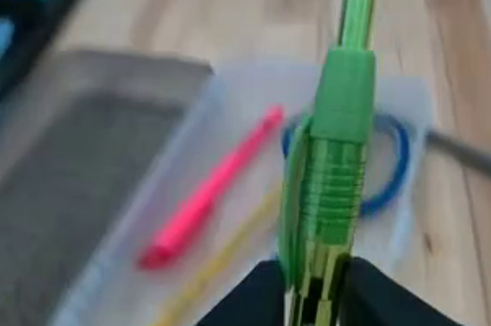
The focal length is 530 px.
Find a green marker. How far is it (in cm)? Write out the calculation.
Position in the image: (330, 140)
Endpoints: (281, 221), (352, 232)
Apparent size = sqrt((352 - 281)^2 + (232 - 221)^2) = 72 px
Physical size: about 1.3 cm
Distance = focal length * physical size / apparent size = 530 * 1.3 / 72 = 9.6 cm
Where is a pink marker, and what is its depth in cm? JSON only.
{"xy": [176, 233], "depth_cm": 27.8}
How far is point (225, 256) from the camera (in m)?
0.273
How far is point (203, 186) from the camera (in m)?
0.303
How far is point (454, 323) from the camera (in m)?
0.075
